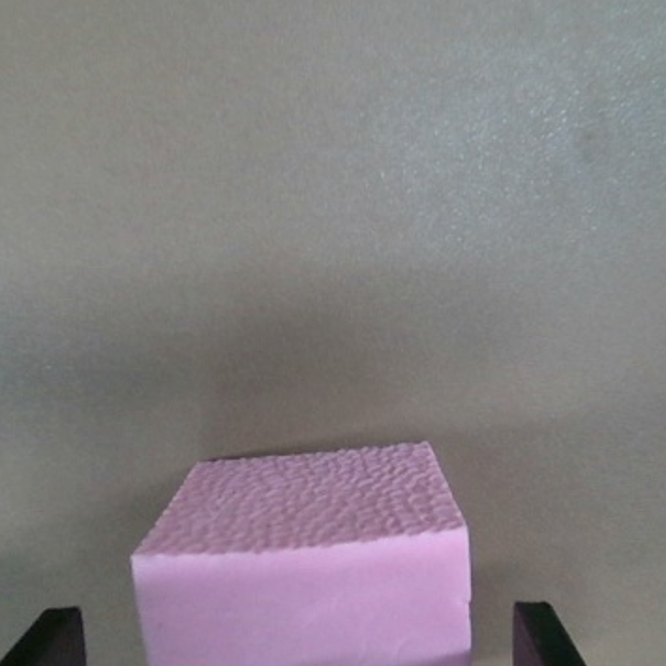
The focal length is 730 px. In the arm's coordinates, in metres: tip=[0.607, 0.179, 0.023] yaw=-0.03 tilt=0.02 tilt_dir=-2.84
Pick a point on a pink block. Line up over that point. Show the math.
Pink block: at (306, 631)
Spot straight below the gripper: (300, 618)
Offset right in the image ≈ 0.004 m
Offset up in the image ≈ 0.015 m
Image right, in the arm's axes = (cos(yaw), sin(yaw)) = (cos(-0.03), sin(-0.03)) = (1.000, -0.030)
Image up, in the arm's axes = (-sin(yaw), cos(yaw)) = (0.030, 1.000)
Move = offset right × image right + offset up × image up = 0.004 × (1.000, -0.030) + 0.015 × (0.030, 1.000) = (0.004, 0.015) m
Target = tip + move = (0.607, 0.179) + (0.004, 0.015) = (0.611, 0.194) m
Distance to move = √(0.004² + 0.015²) = 0.016 m
Lined up already (within 0.02 m)? 0.016 < 0.02, so yes
